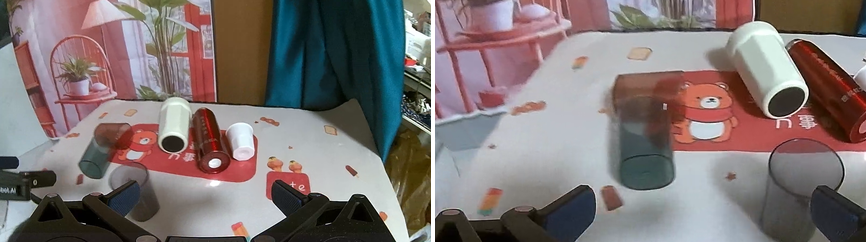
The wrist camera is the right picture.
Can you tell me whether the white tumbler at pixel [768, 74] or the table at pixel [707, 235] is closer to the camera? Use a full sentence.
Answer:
Between the white tumbler at pixel [768, 74] and the table at pixel [707, 235], the one that comes first in depth is the table.
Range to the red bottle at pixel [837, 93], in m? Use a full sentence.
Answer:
In this image, the depth of the red bottle at pixel [837, 93] is roughly 0.426 m.
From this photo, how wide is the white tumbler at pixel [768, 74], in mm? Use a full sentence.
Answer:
To grasp the white tumbler at pixel [768, 74], the gripper must open about 75 mm.
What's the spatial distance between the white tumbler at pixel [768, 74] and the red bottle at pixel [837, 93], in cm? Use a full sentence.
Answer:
The direct distance between the white tumbler at pixel [768, 74] and the red bottle at pixel [837, 93] works out to 9.8 cm.
